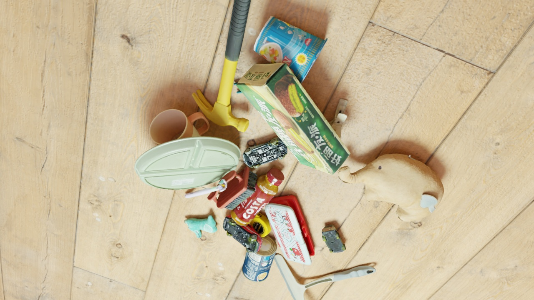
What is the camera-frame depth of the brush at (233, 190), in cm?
90.9
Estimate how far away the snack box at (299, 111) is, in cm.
74.1
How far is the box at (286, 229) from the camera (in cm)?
96.2
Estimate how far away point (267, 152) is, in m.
0.847
